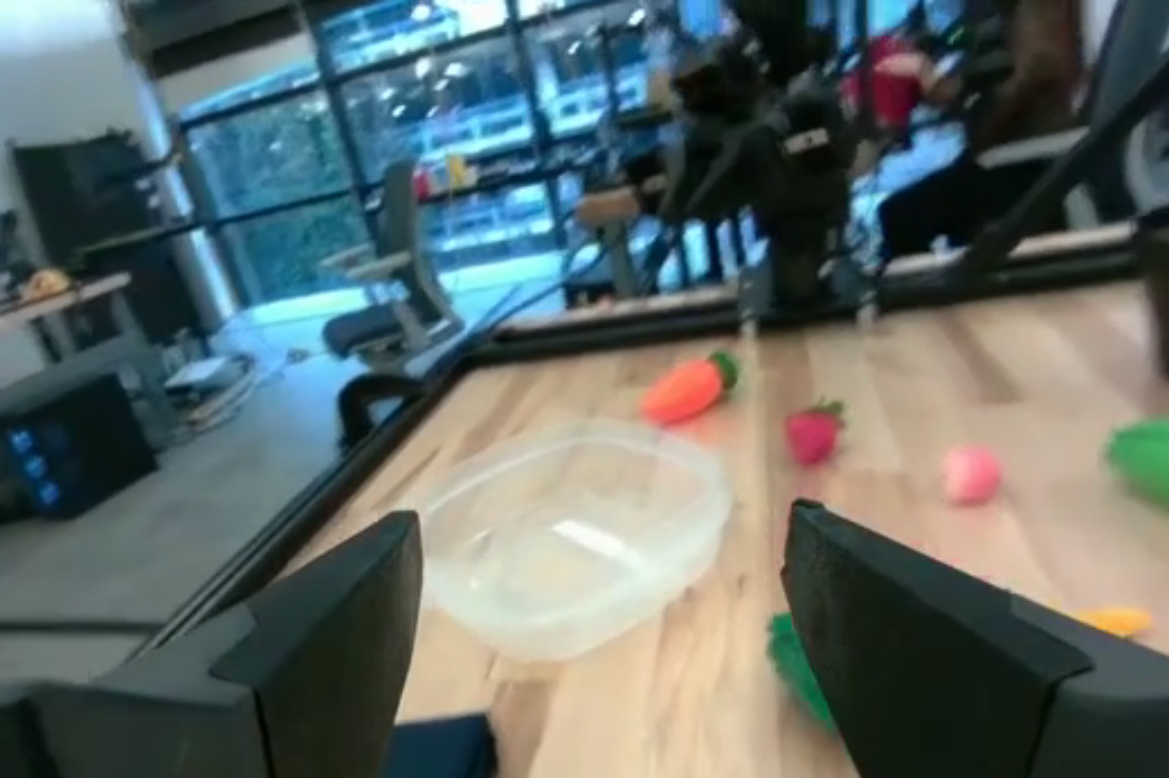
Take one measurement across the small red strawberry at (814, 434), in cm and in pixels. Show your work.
Real span ~ 3.6 cm
Opposite edges: (789, 447), (841, 421)
Span in the image = sqrt((841 - 789)**2 + (447 - 421)**2) = 58 px
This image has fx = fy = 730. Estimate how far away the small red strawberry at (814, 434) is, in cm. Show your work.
Distance = focal length * real span / span in the image = 730 * 3.6 / 58 = 45.3 cm
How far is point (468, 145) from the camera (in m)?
4.528
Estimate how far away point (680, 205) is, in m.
0.536
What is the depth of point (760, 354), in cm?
66.7
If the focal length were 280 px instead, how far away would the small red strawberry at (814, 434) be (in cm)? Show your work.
Distance = focal length * real span / span in the image = 280 * 3.6 / 58 = 17.4 cm
